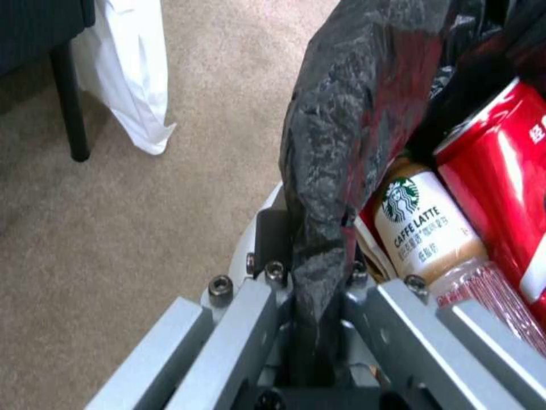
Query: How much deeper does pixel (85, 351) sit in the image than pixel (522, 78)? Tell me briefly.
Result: 0.206 metres farther.
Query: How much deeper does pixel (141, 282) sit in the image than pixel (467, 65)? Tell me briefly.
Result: 0.260 metres farther.
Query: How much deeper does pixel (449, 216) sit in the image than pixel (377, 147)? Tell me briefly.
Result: 0.060 metres farther.
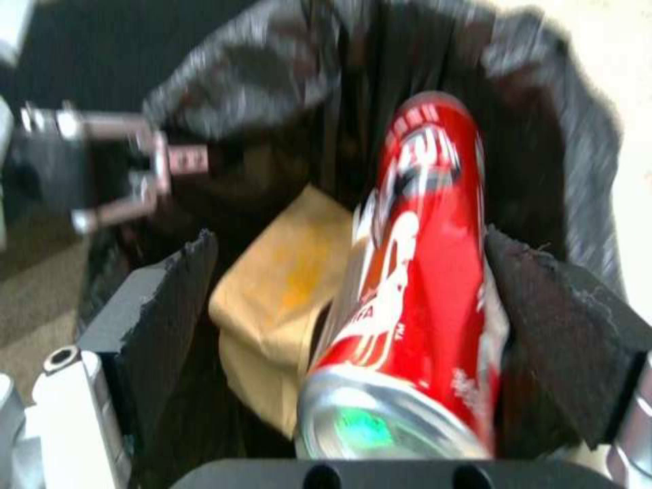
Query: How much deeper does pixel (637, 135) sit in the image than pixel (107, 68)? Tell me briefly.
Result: 0.216 metres farther.
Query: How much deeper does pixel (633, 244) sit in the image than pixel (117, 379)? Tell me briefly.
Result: 0.428 metres farther.
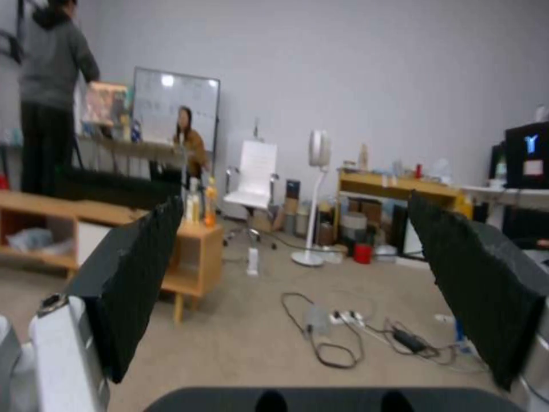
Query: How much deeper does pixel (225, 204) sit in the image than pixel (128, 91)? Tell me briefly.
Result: 1.467 metres farther.
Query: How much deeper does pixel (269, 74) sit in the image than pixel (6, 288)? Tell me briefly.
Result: 2.728 metres farther.
